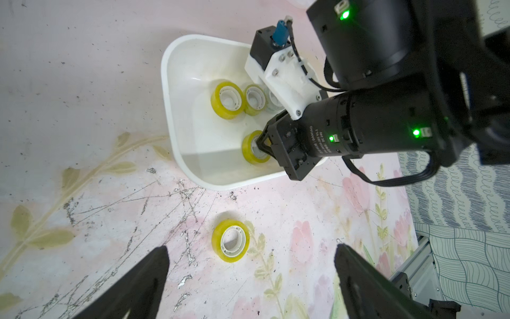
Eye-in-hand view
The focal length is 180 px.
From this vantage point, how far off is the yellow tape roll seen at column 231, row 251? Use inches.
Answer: 9.3 in.
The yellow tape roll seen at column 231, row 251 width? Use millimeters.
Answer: 51 mm.
